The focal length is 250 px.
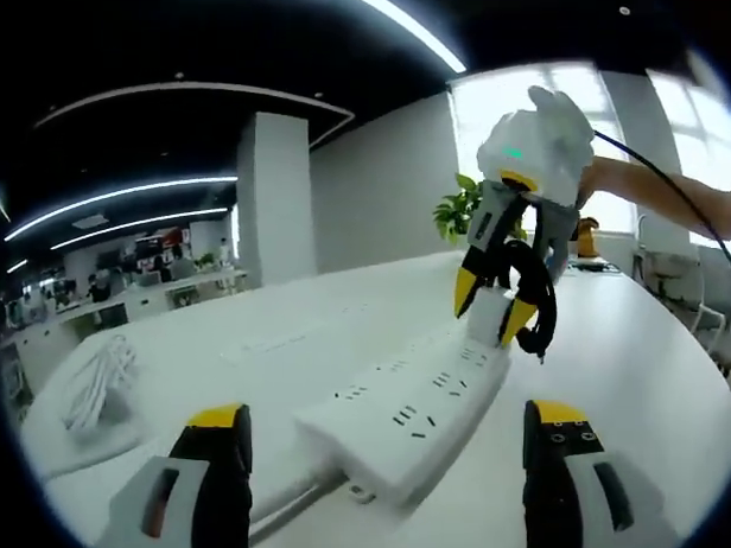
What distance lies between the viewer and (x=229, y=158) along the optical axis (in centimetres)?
337.0

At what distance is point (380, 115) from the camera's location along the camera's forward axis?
267.6 cm

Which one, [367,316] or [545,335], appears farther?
[367,316]

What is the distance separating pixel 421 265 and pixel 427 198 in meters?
1.64

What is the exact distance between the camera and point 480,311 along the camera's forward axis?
20.8 centimetres

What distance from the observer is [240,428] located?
0.255ft

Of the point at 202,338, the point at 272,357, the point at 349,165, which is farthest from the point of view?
the point at 349,165

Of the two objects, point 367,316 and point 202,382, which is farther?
point 367,316

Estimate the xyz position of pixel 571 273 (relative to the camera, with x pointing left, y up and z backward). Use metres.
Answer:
(-0.662, 0.016, -0.612)

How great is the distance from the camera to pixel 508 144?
0.403ft

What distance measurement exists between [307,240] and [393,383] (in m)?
2.83

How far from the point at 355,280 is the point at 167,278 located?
3.78 m

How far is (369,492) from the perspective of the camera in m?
0.09

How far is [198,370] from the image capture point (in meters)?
0.25

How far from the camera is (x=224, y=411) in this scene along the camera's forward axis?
86mm

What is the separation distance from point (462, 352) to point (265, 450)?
172mm

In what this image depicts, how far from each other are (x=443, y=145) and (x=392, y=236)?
119.3cm

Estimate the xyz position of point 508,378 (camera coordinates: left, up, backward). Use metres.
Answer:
(-0.126, -0.091, -0.181)

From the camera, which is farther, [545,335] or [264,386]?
[264,386]

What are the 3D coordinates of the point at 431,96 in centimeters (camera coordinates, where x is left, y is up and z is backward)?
(-68.4, 198.5, -220.8)

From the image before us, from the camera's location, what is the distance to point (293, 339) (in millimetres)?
340

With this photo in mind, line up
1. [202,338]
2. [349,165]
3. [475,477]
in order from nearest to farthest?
1. [475,477]
2. [202,338]
3. [349,165]

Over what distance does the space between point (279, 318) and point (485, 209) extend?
399 mm
